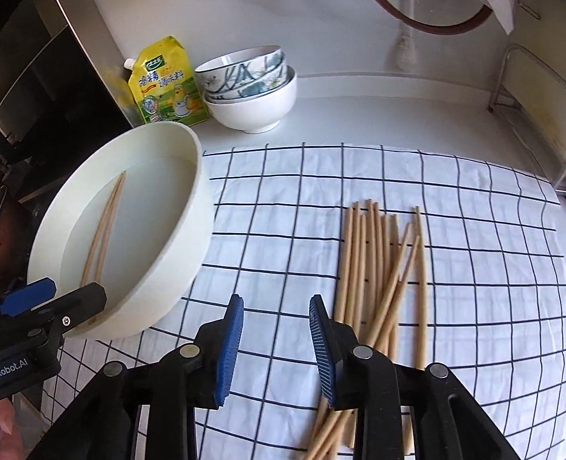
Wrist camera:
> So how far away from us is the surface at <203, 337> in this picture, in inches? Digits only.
3.4
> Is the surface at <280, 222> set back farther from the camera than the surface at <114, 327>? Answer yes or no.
yes
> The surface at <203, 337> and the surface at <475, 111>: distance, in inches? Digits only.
20.8
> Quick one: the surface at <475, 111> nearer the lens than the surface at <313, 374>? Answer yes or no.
no
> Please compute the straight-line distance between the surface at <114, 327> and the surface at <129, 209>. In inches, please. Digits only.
7.0
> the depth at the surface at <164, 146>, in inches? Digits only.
12.5
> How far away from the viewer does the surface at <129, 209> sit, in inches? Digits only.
11.5
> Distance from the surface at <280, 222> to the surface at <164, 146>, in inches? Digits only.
8.0
